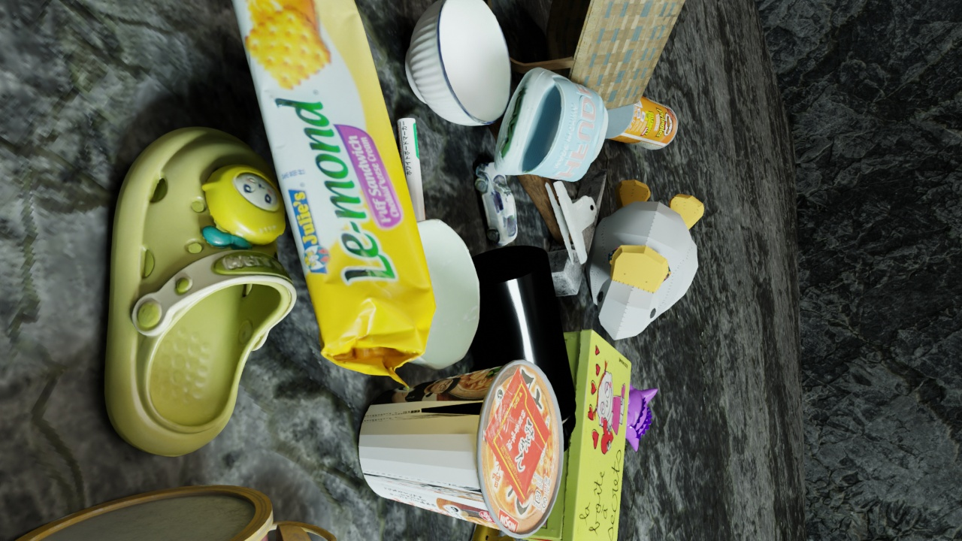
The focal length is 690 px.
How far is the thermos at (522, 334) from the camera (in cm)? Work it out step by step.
Edges: (529, 246), (565, 449)
Physical size parallel to the image plane ≈ 19.6 cm
Size in the image = √((565 - 529)² + (449 - 246)²) = 206 px
Depth = focal length × physical size / size in the image = 690 × 19.6 / 206 = 65.7 cm
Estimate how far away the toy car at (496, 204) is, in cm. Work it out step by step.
Edges: (485, 163), (507, 245)
Physical size parallel to the image plane ≈ 8.9 cm
Size in the image = √((507 - 485)² + (245 - 163)²) = 85 px
Depth = focal length × physical size / size in the image = 690 × 8.9 / 85 = 72.2 cm
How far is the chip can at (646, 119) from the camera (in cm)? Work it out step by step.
Edges: (608, 123), (678, 123)
Physical size parallel to the image plane ≈ 10.6 cm
Size in the image = 678 - 608 = 70 px
Depth = focal length × physical size / size in the image = 690 × 10.6 / 70 = 104.5 cm
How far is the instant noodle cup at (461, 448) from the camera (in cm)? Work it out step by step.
Edges: (358, 448), (563, 448)
Physical size parallel to the image plane ≈ 15.7 cm
Size in the image = 563 - 358 = 205 px
Depth = focal length × physical size / size in the image = 690 × 15.7 / 205 = 52.8 cm
